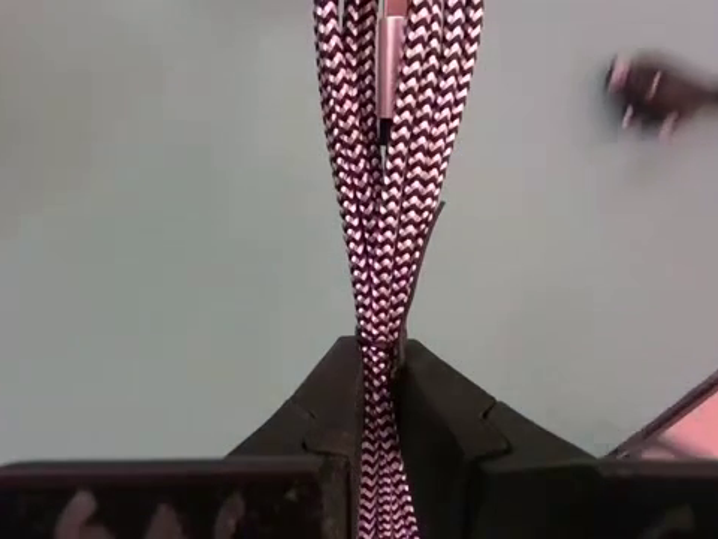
what is distance of point (371, 89) to the camera
3.3 inches
Pick the nearer of point (231, 150) and point (334, 360).
Point (334, 360)
What distance separates point (157, 93) from point (371, 89)?
6.1 inches
Where along the depth axis is point (377, 409), counting from the camera?
3.6 inches
